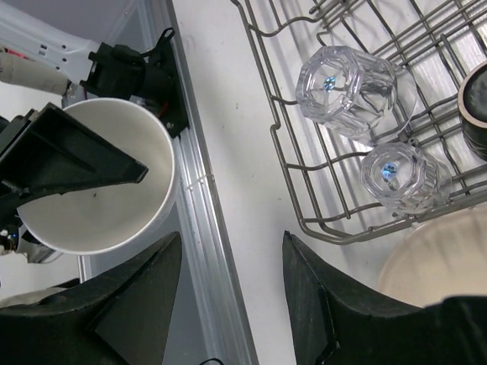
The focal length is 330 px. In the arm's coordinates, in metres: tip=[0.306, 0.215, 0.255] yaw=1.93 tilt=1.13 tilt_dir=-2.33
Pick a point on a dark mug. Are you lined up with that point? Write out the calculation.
Dark mug: at (481, 92)
Going straight down, the gripper lands at: (370, 233)
Error right in the image ≈ 0.077 m
Error up in the image ≈ 0.094 m
Image right, in the arm's axes = (cos(yaw), sin(yaw)) = (cos(1.93), sin(1.93)) = (-0.352, 0.936)
Image up, in the arm's axes = (-sin(yaw), cos(yaw)) = (-0.936, -0.352)
Move = error right × image right + error up × image up = 0.077 × (-0.352, 0.936) + 0.094 × (-0.936, -0.352) = (-0.115, 0.039) m
New position = tip + move = (0.306, 0.215) + (-0.115, 0.039) = (0.191, 0.254) m
Distance to move = √((-0.115)² + 0.039²) = 0.121 m
Lined up (within 0.02 m)? 0.121 ≥ 0.02, so no
